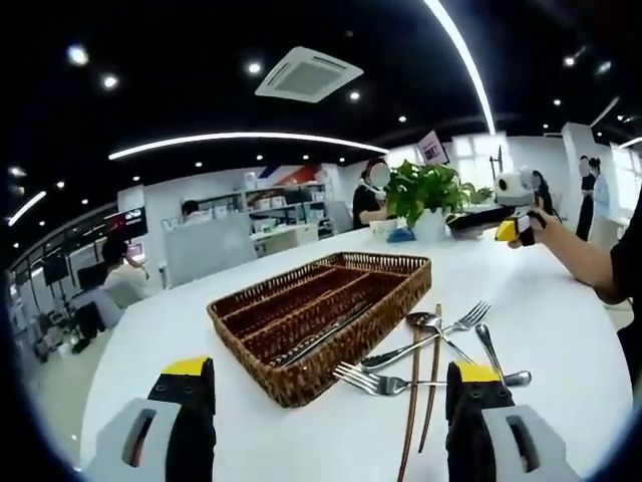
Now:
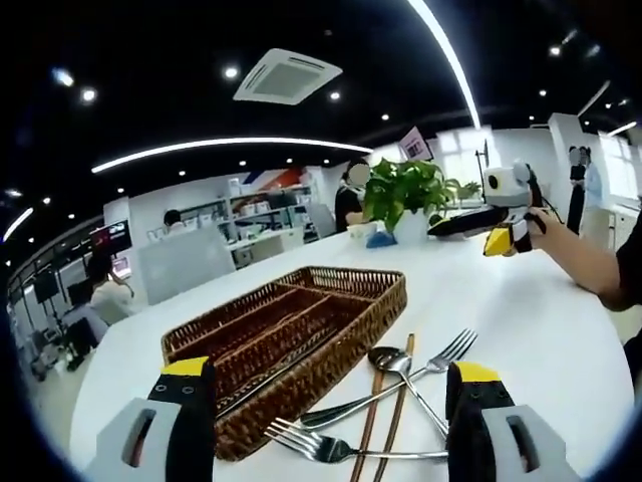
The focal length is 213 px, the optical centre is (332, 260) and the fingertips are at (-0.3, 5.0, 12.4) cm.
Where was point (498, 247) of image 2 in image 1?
[505, 235]
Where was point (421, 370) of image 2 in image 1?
[450, 327]
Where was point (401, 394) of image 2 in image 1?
[437, 343]
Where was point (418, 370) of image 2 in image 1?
[447, 326]
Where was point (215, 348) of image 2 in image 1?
[264, 316]
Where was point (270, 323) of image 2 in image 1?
[314, 295]
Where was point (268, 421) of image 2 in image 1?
[330, 367]
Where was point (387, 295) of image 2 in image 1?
[419, 273]
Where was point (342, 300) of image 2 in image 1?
[381, 276]
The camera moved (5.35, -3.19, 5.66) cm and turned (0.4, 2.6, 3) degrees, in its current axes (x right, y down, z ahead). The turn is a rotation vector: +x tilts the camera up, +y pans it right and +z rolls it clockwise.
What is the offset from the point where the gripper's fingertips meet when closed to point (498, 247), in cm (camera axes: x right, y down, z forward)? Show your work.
Same point in image 1: (505, 235)
Lens distortion: too large to triangulate
Depth ≈ 17.4 cm
Right of the camera ≈ 17.5 cm
Down from the camera ≈ -1.4 cm
From the fingertips = (right, down, depth) − fingertips = (17.5, -1.4, 17.4) − (-0.3, 5.0, 12.4) = (17.8, -6.4, 5.0) cm
If I closed now, would that point be between the fingertips? no
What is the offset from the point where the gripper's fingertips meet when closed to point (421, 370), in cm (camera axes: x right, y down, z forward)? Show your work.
Same point in image 1: (450, 327)
Lens distortion: too large to triangulate
Depth ≈ 17.8 cm
Right of the camera ≈ 8.9 cm
Down from the camera ≈ 11.0 cm
From the fingertips = (right, down, depth) − fingertips = (8.9, 11.0, 17.8) − (-0.3, 5.0, 12.4) = (9.2, 6.0, 5.4) cm
If I closed now, would that point be between the fingertips? no
